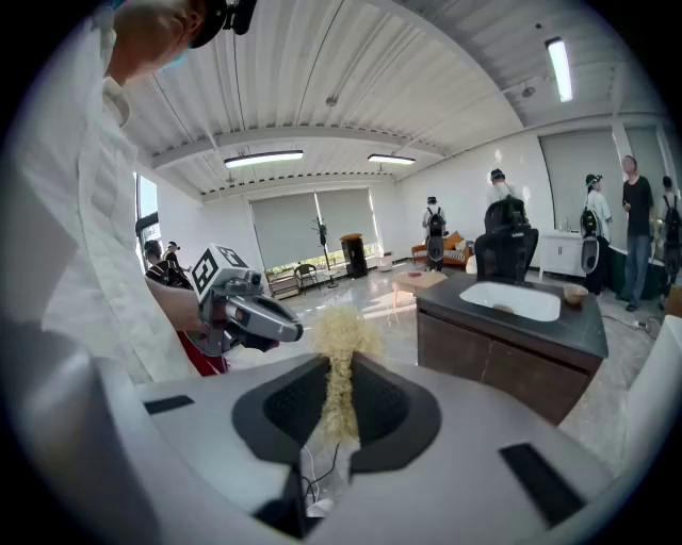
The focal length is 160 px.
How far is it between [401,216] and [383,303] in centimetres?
345.2

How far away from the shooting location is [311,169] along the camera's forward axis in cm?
339.5

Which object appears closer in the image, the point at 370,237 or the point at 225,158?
the point at 225,158

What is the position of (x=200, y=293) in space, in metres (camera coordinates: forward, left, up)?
(0.180, 0.198, -0.028)

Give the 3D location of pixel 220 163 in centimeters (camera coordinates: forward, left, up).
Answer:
(200.8, 208.9, 187.0)

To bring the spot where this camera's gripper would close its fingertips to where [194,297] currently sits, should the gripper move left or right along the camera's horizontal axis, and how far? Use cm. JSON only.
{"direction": "left", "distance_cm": 22.9}

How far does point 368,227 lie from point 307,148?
2.73m

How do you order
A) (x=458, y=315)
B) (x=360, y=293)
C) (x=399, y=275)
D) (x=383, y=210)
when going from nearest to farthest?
(x=458, y=315) → (x=399, y=275) → (x=360, y=293) → (x=383, y=210)

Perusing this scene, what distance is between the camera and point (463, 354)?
0.57m

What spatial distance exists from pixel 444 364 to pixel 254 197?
175.69 inches

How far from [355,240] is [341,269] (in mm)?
879

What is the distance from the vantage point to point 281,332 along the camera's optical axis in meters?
0.18

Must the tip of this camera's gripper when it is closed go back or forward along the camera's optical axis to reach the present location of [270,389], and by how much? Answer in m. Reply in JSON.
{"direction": "back", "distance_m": 0.048}

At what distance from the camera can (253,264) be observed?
3567mm

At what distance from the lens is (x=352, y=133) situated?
2.11 meters

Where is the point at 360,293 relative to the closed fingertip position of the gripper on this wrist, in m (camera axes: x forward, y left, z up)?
(3.041, -0.352, -0.341)

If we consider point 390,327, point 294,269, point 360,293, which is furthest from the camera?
point 294,269

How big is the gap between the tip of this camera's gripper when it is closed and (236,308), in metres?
0.15

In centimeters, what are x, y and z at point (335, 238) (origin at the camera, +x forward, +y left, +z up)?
(431.1, 22.2, 94.0)

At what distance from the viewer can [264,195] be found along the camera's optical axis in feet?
11.45

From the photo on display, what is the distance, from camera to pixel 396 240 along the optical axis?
15.834 feet

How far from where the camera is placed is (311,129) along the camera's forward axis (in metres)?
1.88

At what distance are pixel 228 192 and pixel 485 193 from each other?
5.73 m

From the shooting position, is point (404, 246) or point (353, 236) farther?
point (404, 246)

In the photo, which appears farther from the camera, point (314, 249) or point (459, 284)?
point (314, 249)

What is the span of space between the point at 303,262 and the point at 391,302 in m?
2.52

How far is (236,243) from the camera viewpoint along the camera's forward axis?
3341 millimetres
